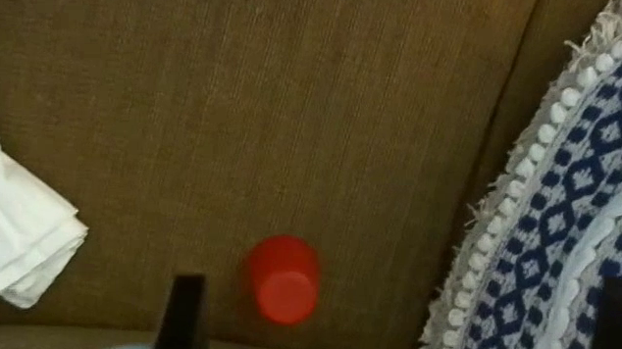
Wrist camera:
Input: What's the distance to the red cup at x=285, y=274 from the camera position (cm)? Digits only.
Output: 66.6
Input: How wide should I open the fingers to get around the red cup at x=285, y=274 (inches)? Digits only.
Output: 2.6
